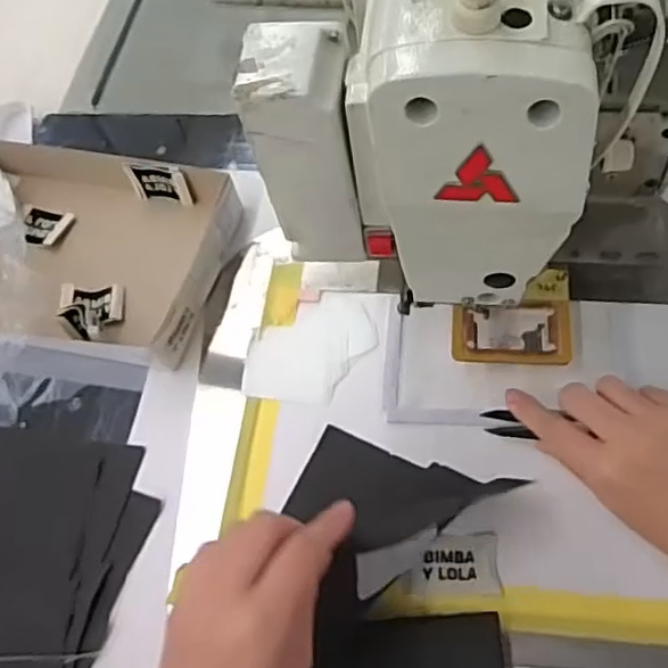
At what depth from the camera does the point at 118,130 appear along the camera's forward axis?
63.4 centimetres

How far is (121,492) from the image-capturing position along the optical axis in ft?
1.565

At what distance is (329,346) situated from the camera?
19.95 inches

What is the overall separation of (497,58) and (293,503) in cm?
30.5

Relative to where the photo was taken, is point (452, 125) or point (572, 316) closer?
point (452, 125)

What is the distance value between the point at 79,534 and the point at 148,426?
0.256 feet

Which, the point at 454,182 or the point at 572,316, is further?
the point at 572,316

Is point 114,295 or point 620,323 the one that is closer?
point 620,323

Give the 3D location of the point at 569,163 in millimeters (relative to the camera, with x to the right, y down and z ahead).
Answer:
(103, -75, 291)

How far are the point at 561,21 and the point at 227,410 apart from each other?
341 millimetres

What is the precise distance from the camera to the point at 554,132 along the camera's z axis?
278 mm

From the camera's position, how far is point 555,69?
0.846ft

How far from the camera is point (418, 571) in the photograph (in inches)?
16.63

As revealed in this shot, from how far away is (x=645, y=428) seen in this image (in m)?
0.375

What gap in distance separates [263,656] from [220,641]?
1.9 cm

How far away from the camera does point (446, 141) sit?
0.953 feet

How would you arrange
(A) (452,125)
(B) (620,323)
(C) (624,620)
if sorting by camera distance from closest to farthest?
(A) (452,125) < (C) (624,620) < (B) (620,323)

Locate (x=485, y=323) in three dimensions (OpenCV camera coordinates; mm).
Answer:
(111, -9, 497)

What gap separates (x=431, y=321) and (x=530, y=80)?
252mm

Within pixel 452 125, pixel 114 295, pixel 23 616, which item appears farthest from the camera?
pixel 114 295

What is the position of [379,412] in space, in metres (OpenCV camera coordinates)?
(0.033, 0.052, 0.476)

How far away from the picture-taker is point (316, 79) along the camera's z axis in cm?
28.7

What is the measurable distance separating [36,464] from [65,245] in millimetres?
183
